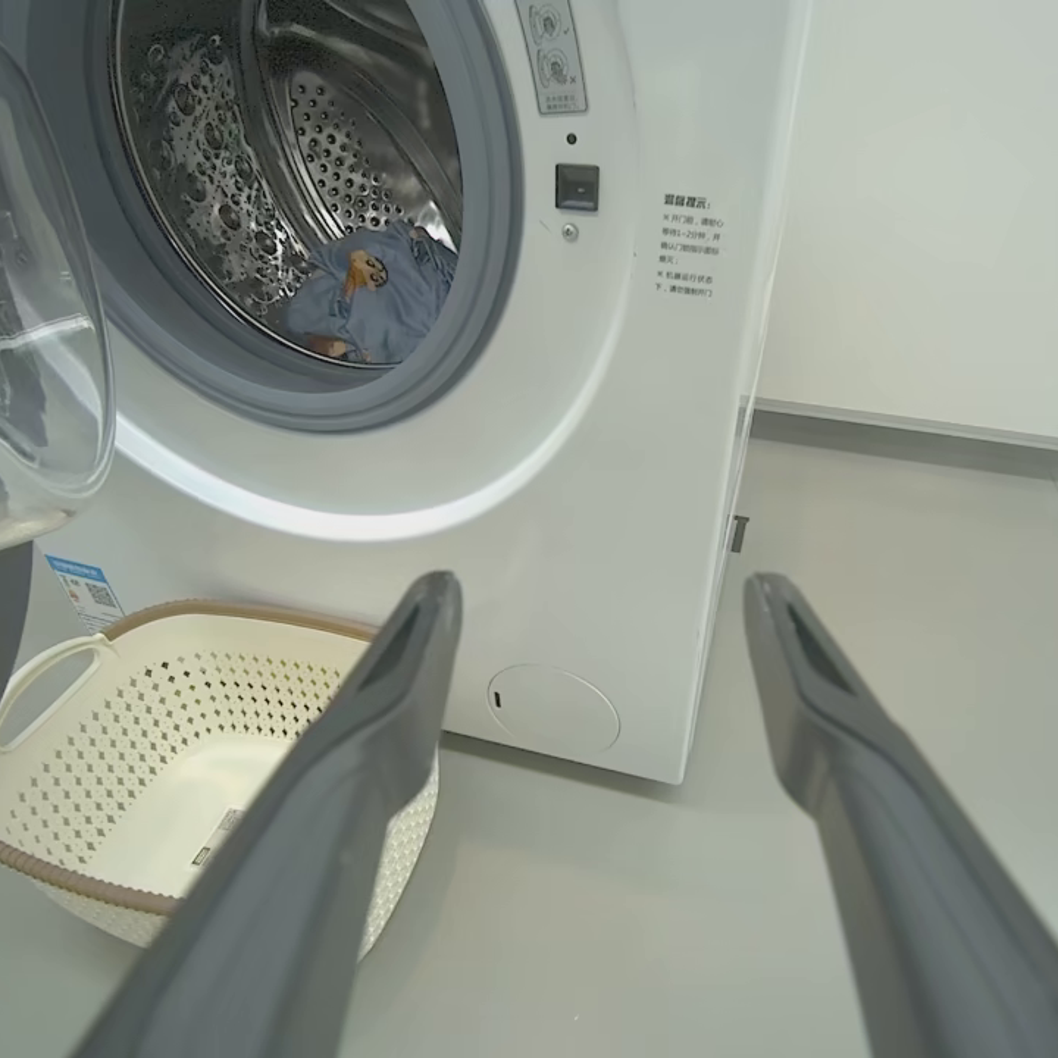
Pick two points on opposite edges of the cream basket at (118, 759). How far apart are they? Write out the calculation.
True span ≈ 23.8 cm
Endpoints: (31, 877), (232, 606)
Span in pixels = √((232 − 31)² + (877 − 606)²) = 337 px
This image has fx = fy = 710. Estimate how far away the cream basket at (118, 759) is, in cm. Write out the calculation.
Distance from the camera = focal length × true span / span in pixels = 710 × 23.8 / 337 = 50.1 cm
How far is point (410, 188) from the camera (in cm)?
62.8
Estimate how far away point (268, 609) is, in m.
0.574
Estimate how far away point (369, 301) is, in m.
0.574
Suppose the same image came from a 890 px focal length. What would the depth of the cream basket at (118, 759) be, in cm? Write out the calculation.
Distance from the camera = focal length × true span / span in pixels = 890 × 23.8 / 337 = 62.9 cm
